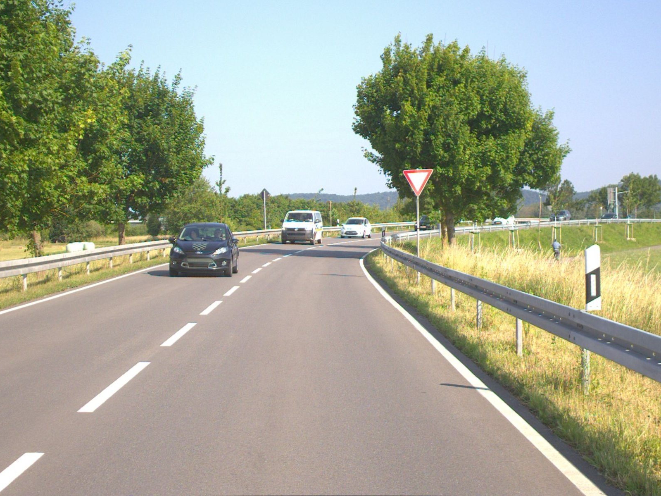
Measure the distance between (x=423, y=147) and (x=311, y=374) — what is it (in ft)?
137

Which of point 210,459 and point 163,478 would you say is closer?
point 163,478

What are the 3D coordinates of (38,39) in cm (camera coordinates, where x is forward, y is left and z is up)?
(3283, 679, 481)

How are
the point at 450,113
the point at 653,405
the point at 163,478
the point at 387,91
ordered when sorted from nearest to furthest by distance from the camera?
1. the point at 163,478
2. the point at 653,405
3. the point at 450,113
4. the point at 387,91

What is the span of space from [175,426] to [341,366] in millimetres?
4544

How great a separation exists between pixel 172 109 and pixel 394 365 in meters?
45.7

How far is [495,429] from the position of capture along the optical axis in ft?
34.3

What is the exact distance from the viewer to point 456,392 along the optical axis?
1264 cm

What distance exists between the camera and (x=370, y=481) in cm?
837

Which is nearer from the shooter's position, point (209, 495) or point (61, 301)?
point (209, 495)

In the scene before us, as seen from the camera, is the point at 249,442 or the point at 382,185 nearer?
the point at 249,442

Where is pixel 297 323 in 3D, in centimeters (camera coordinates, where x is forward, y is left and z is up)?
(2073, 48, -110)

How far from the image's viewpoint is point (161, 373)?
1397 centimetres

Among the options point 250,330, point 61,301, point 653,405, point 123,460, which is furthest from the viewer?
point 61,301

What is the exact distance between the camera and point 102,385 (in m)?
12.9

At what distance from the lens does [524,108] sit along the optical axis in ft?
187

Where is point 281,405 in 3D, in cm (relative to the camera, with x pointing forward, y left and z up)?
(1166, 40, -129)

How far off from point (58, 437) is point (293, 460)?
1918mm

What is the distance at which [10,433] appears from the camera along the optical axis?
10182 millimetres

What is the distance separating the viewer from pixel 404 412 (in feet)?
37.5

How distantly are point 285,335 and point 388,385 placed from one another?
18.7 feet

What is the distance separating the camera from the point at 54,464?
8.75m

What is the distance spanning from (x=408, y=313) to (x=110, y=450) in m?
14.6
